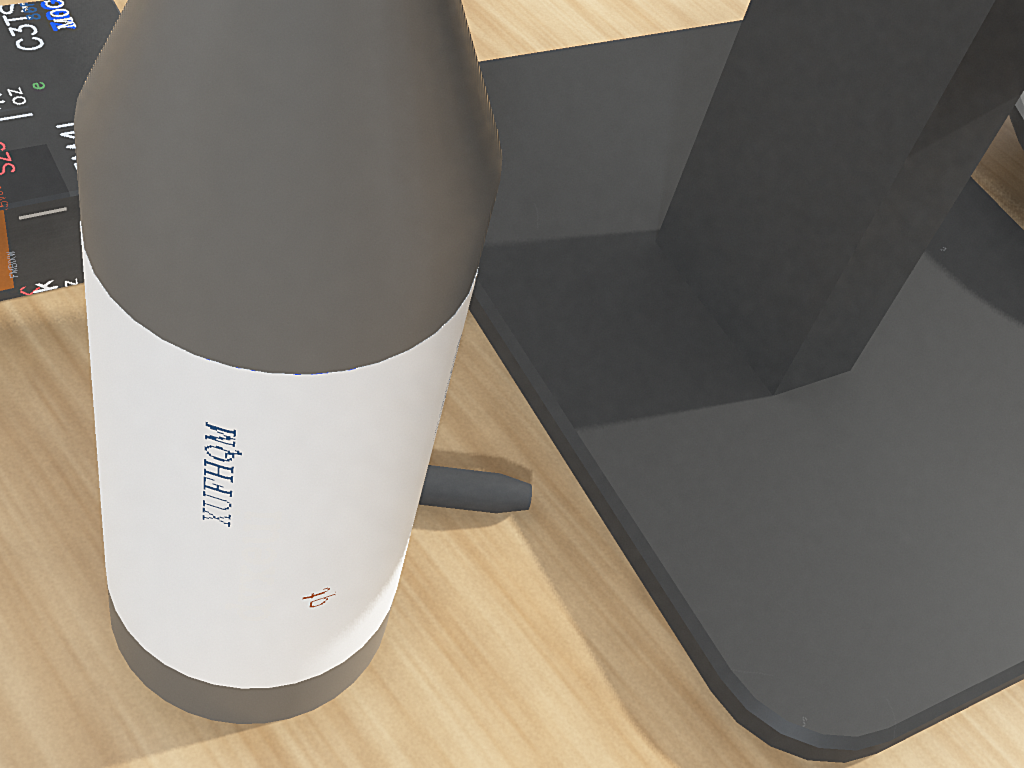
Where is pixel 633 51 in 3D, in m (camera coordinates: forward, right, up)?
(0.391, 0.037, 0.102)

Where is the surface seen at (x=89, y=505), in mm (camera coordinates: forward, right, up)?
(265, -87, -25)

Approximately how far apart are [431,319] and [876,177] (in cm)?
13.0

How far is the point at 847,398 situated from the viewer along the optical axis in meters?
0.315

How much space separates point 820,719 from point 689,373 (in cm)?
9.0

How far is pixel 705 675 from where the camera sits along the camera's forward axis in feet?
0.867

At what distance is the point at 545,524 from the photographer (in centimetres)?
28.5

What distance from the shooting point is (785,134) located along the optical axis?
0.283 m

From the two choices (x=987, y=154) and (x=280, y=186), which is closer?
(x=280, y=186)

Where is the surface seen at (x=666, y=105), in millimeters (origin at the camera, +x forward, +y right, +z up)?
(377, 45, 82)

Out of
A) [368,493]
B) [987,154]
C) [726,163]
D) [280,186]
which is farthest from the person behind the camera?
[987,154]

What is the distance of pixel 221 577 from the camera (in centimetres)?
20.2

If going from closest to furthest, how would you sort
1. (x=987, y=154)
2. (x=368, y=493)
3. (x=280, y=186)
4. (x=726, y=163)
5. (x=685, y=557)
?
(x=280, y=186) → (x=368, y=493) → (x=685, y=557) → (x=726, y=163) → (x=987, y=154)

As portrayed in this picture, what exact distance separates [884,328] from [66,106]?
0.210 meters

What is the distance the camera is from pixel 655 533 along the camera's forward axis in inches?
10.90

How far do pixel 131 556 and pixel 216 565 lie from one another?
0.067ft

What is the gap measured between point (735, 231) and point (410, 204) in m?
0.168

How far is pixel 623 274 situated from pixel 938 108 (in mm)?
101

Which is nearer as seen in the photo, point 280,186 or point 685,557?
point 280,186

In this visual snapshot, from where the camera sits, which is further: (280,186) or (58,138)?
(58,138)

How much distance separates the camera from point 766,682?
0.259 m

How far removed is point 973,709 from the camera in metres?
0.276

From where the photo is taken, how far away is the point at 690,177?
0.317 m
